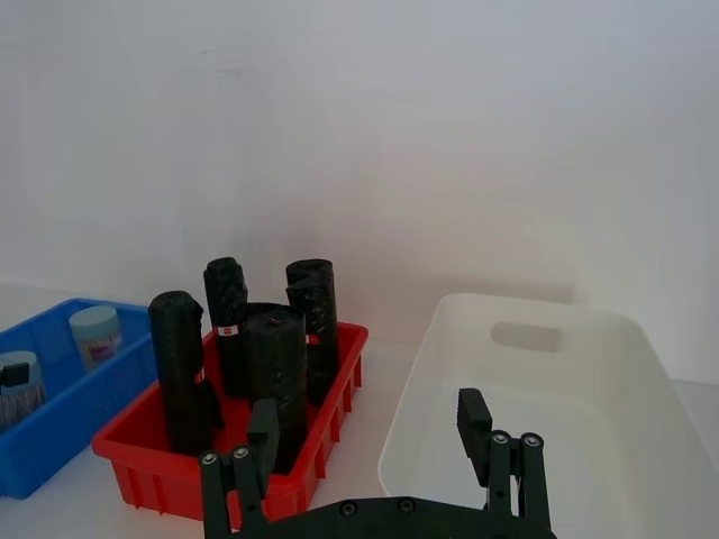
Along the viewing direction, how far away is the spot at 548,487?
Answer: About 0.388 meters
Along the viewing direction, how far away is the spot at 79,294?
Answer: About 0.756 meters
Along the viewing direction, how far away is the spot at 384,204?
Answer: About 0.555 meters
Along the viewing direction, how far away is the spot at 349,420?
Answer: About 0.475 meters
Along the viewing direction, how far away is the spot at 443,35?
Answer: About 0.463 meters
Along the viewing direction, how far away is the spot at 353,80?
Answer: About 0.507 meters
